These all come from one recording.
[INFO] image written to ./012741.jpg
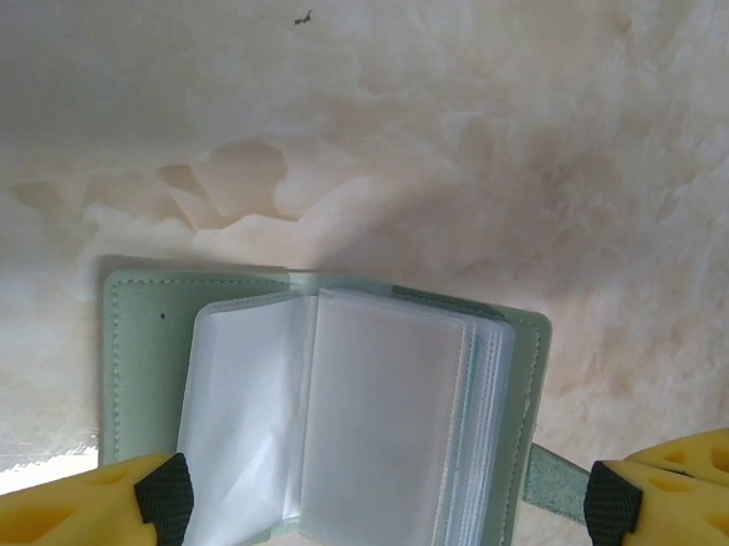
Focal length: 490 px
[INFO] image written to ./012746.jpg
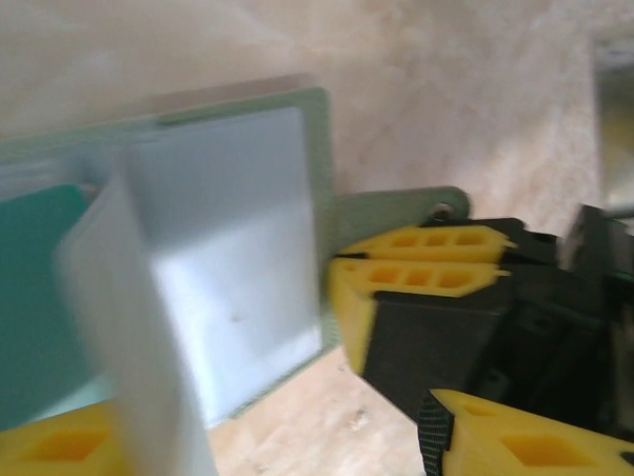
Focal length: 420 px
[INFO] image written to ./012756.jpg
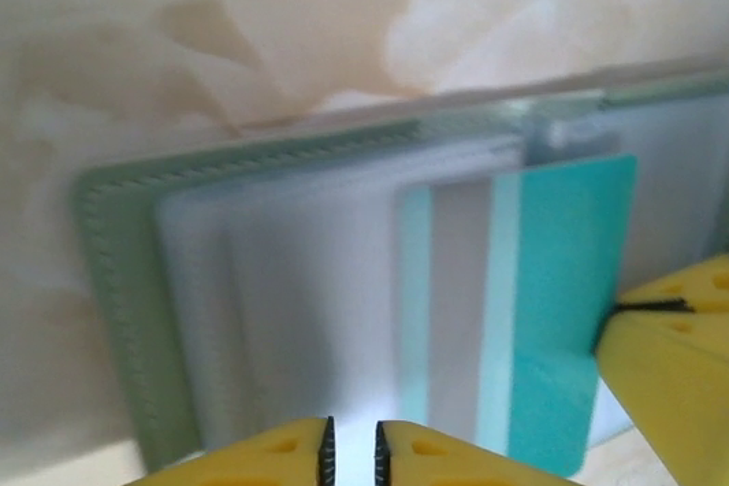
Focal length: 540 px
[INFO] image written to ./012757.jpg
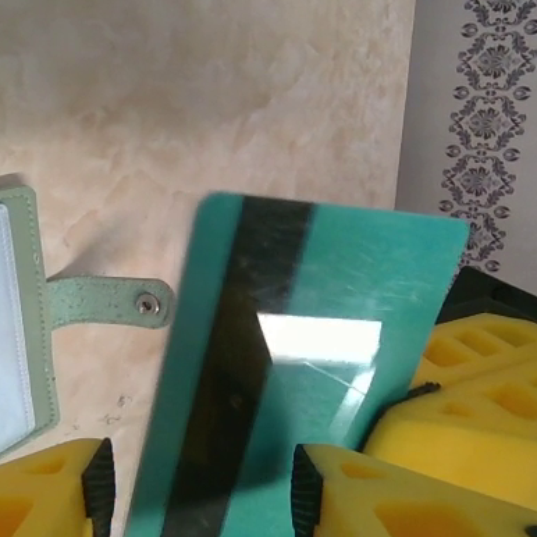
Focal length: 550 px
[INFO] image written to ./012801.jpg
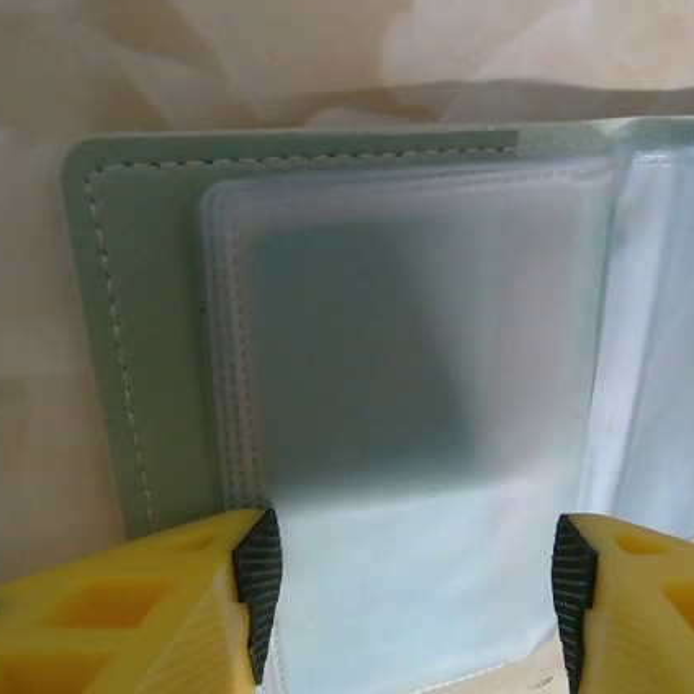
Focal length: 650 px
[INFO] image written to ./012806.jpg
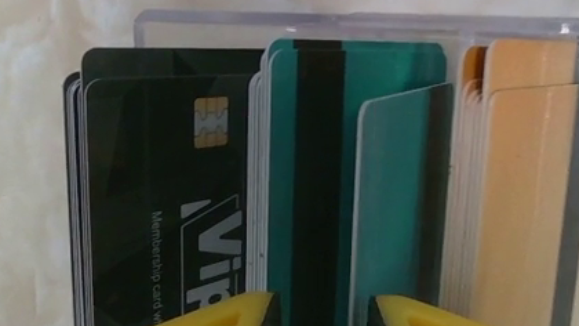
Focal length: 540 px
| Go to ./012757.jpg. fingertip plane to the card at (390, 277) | 1 centimetre. |
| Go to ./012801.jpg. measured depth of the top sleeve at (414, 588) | 11 centimetres. |
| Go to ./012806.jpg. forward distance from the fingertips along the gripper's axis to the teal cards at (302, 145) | 2 centimetres. |
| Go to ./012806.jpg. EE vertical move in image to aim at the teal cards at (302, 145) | Up. |
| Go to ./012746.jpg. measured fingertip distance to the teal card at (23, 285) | 7 centimetres. |
